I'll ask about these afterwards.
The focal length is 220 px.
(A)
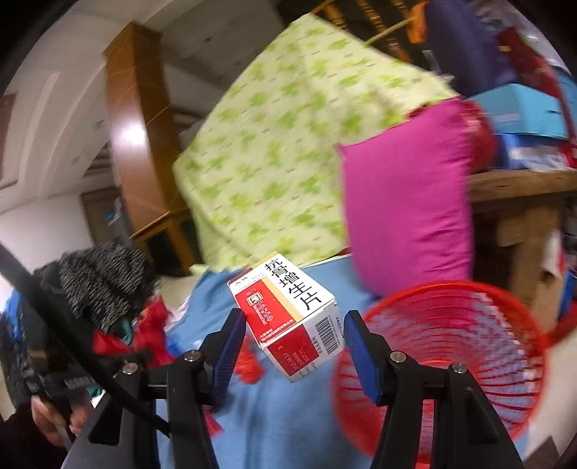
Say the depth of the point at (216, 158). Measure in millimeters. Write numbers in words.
One thousand one hundred forty-six millimetres
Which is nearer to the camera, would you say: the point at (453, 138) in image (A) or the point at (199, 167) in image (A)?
The point at (453, 138) in image (A)
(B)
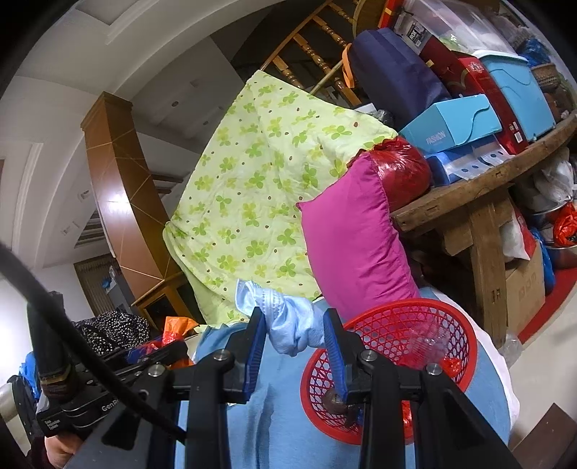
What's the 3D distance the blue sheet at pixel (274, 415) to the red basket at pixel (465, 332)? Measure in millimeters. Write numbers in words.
Four hundred millimetres
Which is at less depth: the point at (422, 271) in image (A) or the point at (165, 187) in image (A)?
The point at (422, 271) in image (A)
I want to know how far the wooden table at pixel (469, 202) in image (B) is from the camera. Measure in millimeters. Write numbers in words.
Three hundred seventy-eight millimetres
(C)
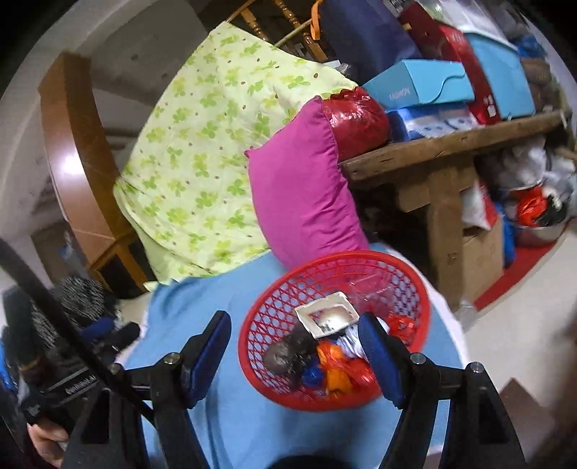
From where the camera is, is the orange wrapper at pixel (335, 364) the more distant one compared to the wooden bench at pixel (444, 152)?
No
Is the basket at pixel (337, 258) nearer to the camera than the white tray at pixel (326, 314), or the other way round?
The white tray
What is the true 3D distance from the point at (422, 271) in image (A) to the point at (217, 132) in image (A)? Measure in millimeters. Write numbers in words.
One thousand two hundred seventy-seven millimetres
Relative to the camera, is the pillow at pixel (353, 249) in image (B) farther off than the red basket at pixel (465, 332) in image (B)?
Yes
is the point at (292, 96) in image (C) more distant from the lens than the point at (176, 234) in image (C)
No
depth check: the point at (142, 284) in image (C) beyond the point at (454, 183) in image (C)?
Yes
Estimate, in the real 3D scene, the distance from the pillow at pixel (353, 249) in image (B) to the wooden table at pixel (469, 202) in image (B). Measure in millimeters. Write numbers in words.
Three hundred twelve millimetres
